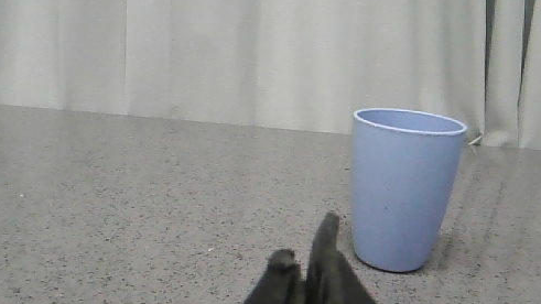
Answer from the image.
Operator: Based on the photo, is the matte light-blue tapered cup too wide to grip with fingers that open to 2in? Answer yes or no.
Robot: Yes.
Operator: To be horizontally centred in the wrist-camera photo, does the matte light-blue tapered cup need to move right or left?
Robot: left
